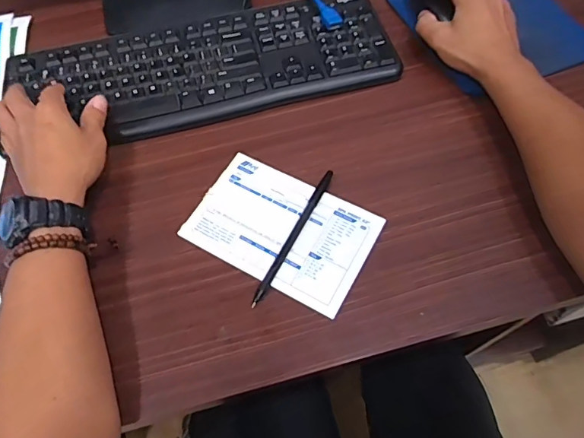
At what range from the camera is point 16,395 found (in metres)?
0.278

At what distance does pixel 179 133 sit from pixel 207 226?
0.116 meters

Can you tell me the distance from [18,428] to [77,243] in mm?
137

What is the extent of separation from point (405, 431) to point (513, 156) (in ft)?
1.348

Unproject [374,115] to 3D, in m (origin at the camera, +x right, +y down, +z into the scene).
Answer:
(0.088, -0.111, 0.475)

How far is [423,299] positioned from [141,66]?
1.274 feet

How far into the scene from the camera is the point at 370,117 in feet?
1.545

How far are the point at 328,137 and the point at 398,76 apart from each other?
0.119 m

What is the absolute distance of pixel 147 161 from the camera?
1.470 feet

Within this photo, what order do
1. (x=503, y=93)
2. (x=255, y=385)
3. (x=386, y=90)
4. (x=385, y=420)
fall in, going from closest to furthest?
(x=255, y=385), (x=503, y=93), (x=386, y=90), (x=385, y=420)

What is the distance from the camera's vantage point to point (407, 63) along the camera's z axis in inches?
20.09

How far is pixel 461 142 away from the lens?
0.460 meters

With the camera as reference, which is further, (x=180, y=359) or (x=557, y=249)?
(x=557, y=249)

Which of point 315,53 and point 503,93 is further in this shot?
point 315,53

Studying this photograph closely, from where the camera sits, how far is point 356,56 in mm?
491

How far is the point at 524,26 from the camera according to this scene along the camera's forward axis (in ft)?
1.861

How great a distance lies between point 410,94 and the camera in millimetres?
490

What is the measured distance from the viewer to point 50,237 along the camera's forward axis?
331 millimetres

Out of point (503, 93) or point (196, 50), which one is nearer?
point (503, 93)

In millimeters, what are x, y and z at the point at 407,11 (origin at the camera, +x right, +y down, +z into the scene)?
(140, -253, 543)

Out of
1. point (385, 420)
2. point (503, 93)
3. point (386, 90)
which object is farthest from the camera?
point (385, 420)

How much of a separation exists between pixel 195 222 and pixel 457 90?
31.6cm

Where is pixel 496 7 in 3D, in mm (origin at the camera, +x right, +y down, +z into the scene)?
(209, -216, 462)
